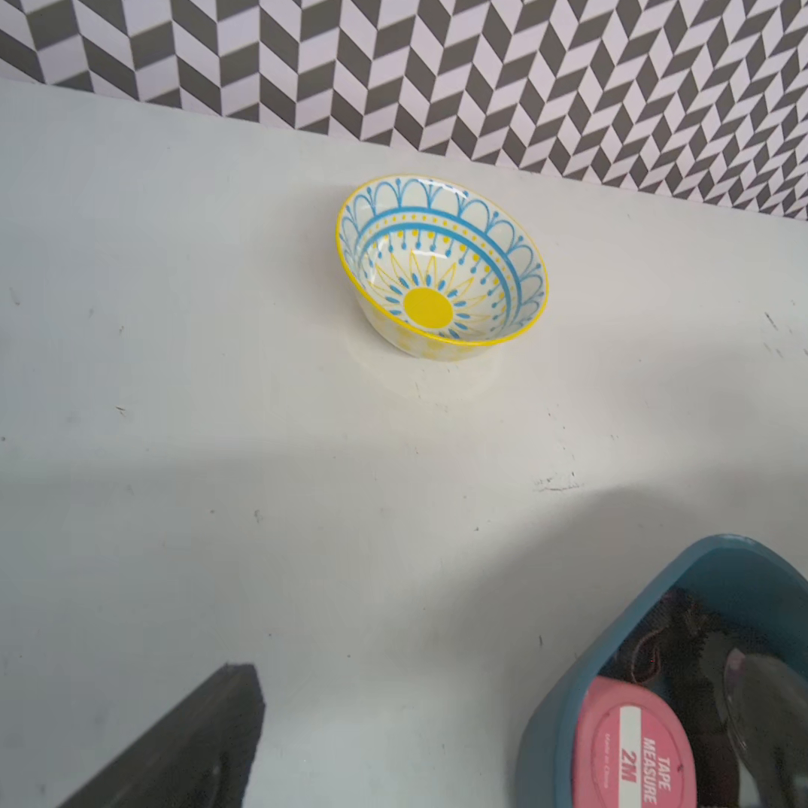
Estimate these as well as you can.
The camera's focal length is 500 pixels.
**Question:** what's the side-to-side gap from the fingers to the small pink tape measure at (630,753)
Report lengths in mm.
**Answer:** right: 71

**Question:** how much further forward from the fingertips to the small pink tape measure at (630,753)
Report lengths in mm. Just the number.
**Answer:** 64

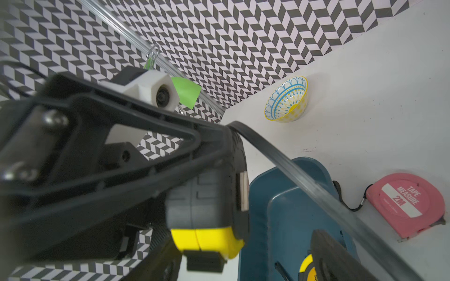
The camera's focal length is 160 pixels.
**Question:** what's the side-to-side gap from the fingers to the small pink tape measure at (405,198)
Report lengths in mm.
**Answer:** right: 186

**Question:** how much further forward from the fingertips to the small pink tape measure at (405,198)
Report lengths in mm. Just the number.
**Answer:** 72

